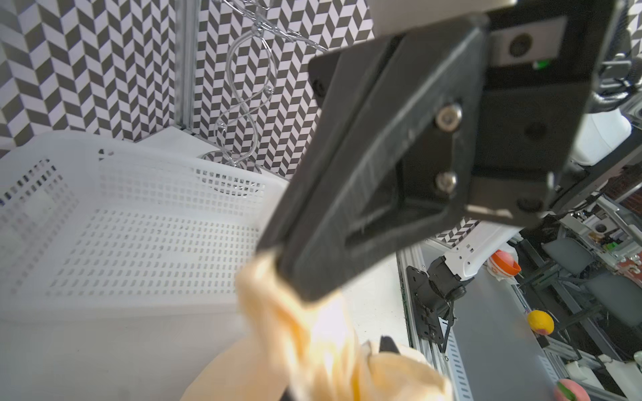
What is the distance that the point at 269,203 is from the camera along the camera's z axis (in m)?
0.479

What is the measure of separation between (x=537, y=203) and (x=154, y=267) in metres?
0.470

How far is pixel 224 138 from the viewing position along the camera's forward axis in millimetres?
674

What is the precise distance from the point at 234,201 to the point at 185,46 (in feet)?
1.257

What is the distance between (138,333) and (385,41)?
0.405 meters

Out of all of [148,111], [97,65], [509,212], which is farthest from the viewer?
[148,111]

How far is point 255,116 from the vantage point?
638mm

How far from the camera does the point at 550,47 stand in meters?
0.065

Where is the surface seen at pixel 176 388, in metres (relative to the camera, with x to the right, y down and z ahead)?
(-0.196, 0.201, 0.273)

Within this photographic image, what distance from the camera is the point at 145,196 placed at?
407 mm

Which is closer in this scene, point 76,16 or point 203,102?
point 76,16

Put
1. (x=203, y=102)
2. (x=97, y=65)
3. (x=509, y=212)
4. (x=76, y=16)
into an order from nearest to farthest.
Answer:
(x=509, y=212)
(x=76, y=16)
(x=97, y=65)
(x=203, y=102)

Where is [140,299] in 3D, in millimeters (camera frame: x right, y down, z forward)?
(-269, 112, 307)

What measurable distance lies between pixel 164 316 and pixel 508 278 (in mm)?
912

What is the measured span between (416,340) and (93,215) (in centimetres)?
62.6

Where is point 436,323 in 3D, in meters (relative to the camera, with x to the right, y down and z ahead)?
(0.220, 0.231, 0.499)

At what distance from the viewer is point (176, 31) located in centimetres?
49.7

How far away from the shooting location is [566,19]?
6.1 centimetres

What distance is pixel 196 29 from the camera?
53.1 cm

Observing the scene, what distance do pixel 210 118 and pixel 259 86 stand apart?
17.9cm

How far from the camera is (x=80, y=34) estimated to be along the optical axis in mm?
336

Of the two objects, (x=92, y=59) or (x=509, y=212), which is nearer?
(x=509, y=212)

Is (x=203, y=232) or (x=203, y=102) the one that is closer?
(x=203, y=232)
